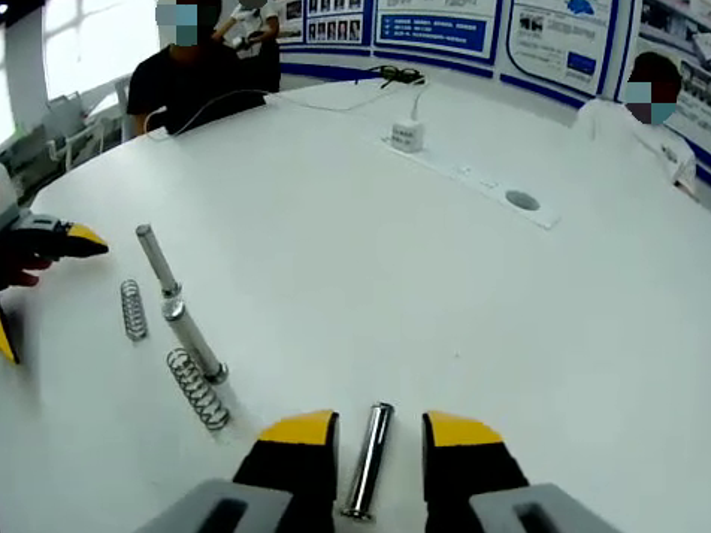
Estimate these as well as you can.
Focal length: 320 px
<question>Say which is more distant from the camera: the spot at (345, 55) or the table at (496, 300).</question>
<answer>The spot at (345, 55)</answer>
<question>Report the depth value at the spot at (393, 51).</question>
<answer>217.0 centimetres</answer>
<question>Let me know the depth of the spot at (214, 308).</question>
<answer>19.5 centimetres</answer>
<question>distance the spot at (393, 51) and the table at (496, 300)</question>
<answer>268.8 centimetres</answer>
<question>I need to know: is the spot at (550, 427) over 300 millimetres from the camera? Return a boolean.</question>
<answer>False</answer>
